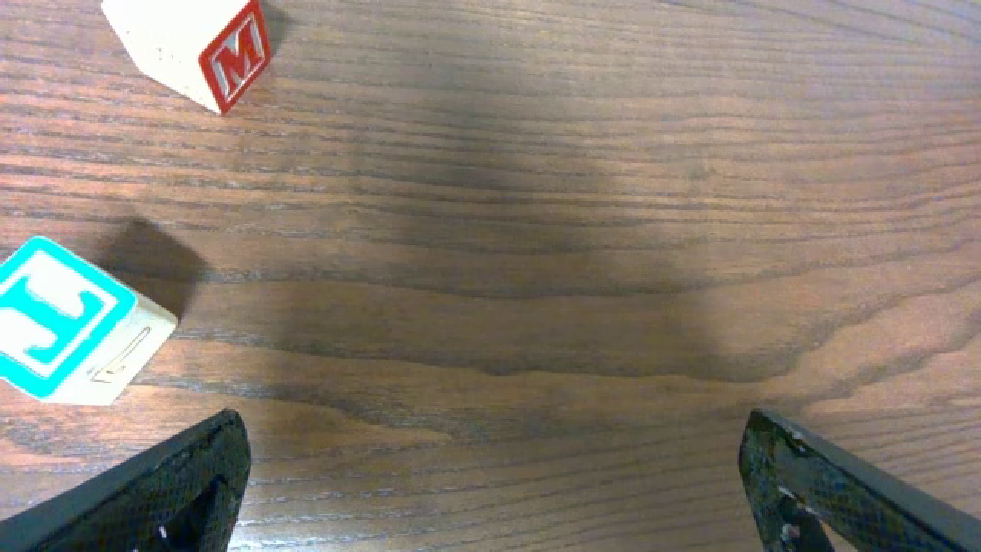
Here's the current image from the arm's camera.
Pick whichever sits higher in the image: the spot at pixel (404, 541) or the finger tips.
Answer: the finger tips
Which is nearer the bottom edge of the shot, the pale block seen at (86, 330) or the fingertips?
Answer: the fingertips
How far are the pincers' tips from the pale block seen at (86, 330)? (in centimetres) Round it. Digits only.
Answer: 10
